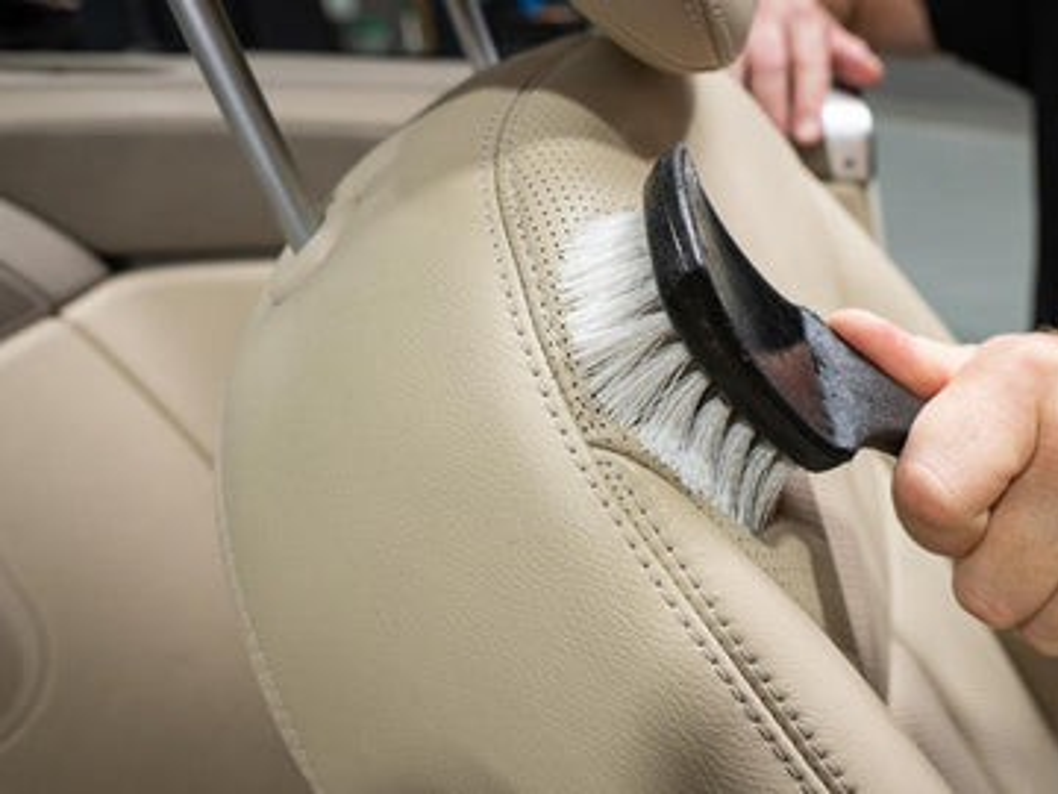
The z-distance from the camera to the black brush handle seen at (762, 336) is 39.7 centimeters.
